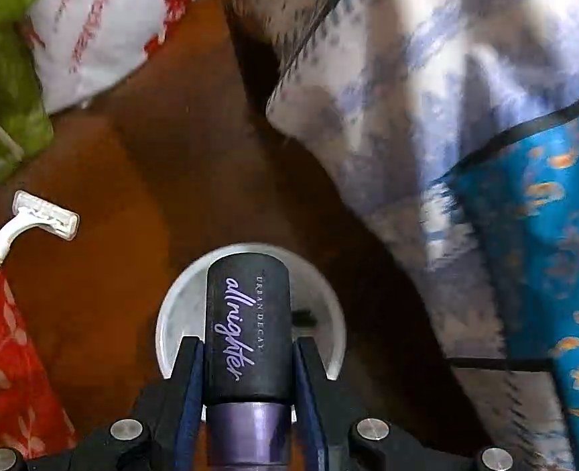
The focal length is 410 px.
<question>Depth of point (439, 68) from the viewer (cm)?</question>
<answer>~18.1cm</answer>
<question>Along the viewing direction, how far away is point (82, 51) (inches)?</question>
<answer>~23.8in</answer>
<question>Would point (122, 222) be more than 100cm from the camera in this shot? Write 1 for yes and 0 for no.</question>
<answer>0</answer>
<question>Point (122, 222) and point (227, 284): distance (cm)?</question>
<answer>~56.0cm</answer>
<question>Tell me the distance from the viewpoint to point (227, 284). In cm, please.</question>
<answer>~11.4cm</answer>
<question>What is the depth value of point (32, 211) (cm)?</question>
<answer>~15.6cm</answer>
